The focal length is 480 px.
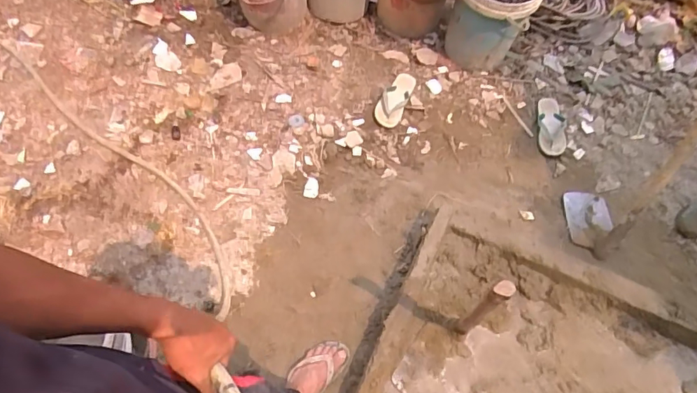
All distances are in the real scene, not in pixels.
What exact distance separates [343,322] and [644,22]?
5.942 feet

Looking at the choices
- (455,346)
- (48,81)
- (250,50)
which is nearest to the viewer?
(455,346)

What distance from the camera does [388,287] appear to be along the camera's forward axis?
1.435 metres

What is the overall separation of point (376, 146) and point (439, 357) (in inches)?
30.36

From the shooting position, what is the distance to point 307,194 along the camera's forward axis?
165.2 cm

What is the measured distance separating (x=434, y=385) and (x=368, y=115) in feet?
3.207

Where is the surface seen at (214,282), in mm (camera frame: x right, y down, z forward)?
(-400, 258, 1452)

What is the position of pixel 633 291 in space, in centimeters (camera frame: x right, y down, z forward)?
(83.8, 27.8, 138.9)

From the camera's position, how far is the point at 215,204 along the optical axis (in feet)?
5.196

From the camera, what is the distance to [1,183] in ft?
5.119

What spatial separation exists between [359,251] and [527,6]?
1.022m

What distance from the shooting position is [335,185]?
5.495 feet

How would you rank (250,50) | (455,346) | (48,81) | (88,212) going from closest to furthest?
(455,346), (88,212), (48,81), (250,50)

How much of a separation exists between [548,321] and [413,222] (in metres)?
0.512

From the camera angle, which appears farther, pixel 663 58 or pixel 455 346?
pixel 663 58

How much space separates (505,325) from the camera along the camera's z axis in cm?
139.9

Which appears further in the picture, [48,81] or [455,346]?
[48,81]

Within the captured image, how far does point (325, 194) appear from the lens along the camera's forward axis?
165.5cm

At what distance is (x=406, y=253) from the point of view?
4.943ft

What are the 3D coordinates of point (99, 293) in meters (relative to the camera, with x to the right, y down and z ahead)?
(-0.250, 0.098, 0.491)

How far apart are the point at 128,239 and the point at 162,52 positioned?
0.779 m

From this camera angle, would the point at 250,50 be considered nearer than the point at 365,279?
No

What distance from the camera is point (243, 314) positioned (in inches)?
55.25
